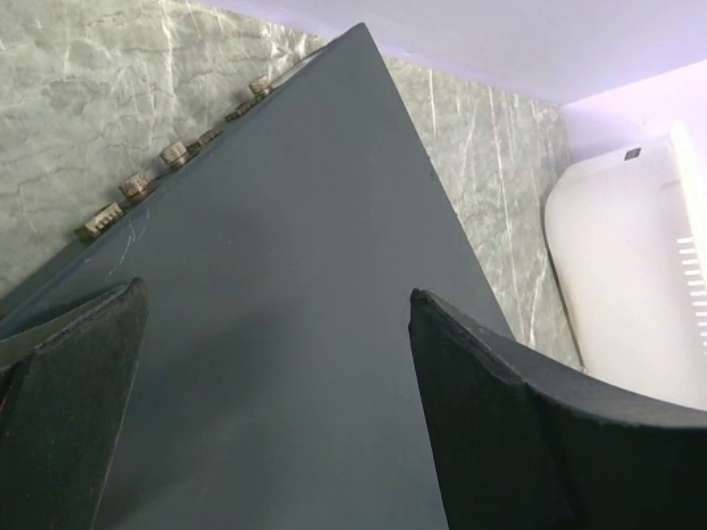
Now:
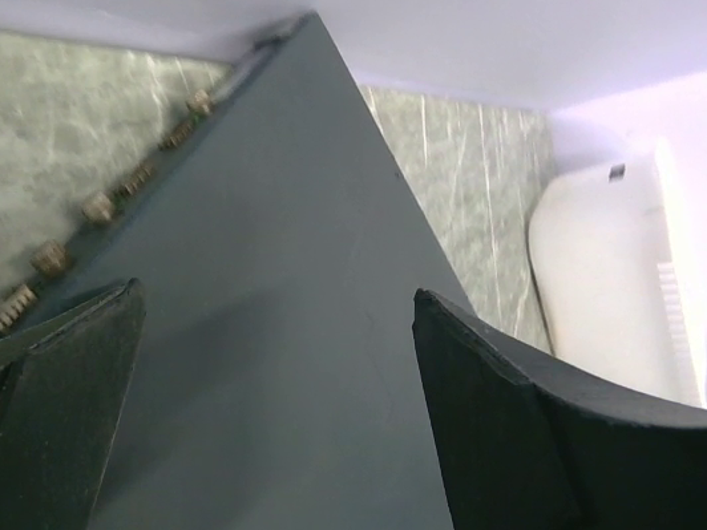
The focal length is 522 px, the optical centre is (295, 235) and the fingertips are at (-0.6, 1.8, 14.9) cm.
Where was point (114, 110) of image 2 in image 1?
[127, 37]
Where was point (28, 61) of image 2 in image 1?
out of view
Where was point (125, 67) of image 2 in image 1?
out of view
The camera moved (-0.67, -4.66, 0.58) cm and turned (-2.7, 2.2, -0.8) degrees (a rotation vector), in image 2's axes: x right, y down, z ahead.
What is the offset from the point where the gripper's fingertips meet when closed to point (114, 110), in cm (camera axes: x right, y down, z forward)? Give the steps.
Same point in image 1: (127, 37)
Lens distortion: small
Corrected for the turn = (127, 37) rotated by (2.7, -2.2, 0.8) degrees = (104, 3)
Disparity in y = 3 - 110 = -107 px
Pixels from centre = 3 - 235 = -232 px
Depth = (focal length * move down - pixels from centre * move ahead) / disparity = (522 * (-4.66) - (-232) * 0.58) / (-107) = (-2432.52 - (-134.56)) / (-107) = -2297.96 / (-107) = 21.5 cm
Right of the camera = (x - centre x) * depth / focal length = (114 - 295) * 21.5 / 522 = -7.5 cm
Down from the camera = (y - centre y) * depth / focal length = (110 - 235) * 21.5 / 522 = -5.1 cm
From the fingertips = (right, down, depth) - fingertips = (-7.5, -5.1, 21.5) - (-0.6, 1.8, 14.9) = (-6.9, -6.9, 6.6) cm
Between the fingers? no
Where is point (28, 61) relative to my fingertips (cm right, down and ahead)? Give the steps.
Same point in image 1: out of view, so can't triangulate
Depth by eye ~ 18.4 cm
Right of the camera = (x - centre x) * depth / focal length = (28 - 295) * 18.4 / 522 = -9.4 cm
Down from the camera = (y - centre y) * depth / focal length = (61 - 235) * 18.4 / 522 = -6.1 cm
From the fingertips = (right, down, depth) - fingertips = (-9.4, -6.1, 18.4) - (-0.6, 1.8, 14.9) = (-8.8, -7.9, 3.5) cm
Between the fingers? no
